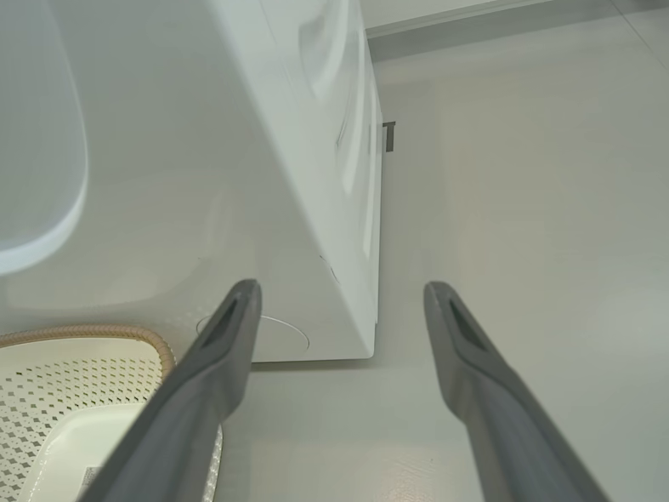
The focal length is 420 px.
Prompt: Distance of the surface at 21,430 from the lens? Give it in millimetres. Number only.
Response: 467

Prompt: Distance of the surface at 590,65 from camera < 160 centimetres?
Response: yes

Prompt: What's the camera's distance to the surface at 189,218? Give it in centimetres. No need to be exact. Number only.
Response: 29

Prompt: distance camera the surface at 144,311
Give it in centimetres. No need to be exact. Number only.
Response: 39

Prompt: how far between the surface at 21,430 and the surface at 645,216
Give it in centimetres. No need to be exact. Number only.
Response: 80

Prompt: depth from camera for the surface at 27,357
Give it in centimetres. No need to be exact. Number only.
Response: 43

